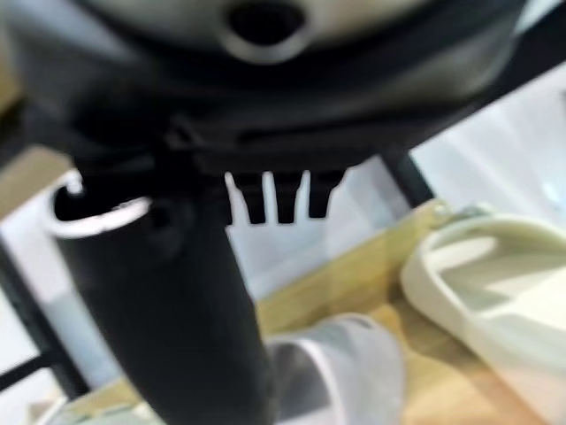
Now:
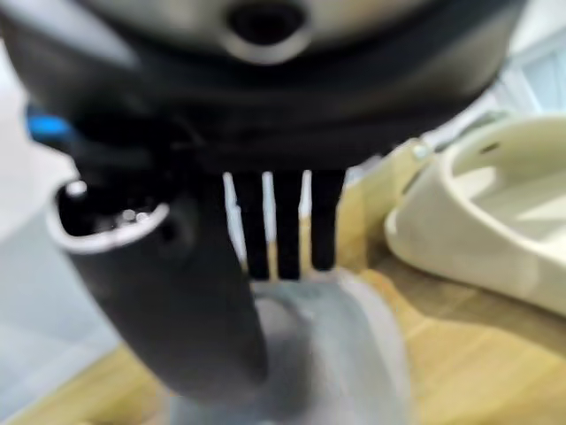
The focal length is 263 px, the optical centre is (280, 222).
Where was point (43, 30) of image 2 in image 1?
on the gripper
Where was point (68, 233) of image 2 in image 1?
on the gripper
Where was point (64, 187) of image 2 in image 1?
on the gripper
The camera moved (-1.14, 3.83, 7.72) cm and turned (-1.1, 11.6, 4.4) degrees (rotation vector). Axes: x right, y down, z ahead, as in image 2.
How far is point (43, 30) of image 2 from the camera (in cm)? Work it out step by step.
Same point in image 1: it moves with the camera, so can't triangulate
Depth by eye: about 3.7 cm
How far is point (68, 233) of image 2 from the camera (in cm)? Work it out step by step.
Same point in image 1: it moves with the camera, so can't triangulate
Depth by eye: about 5.6 cm
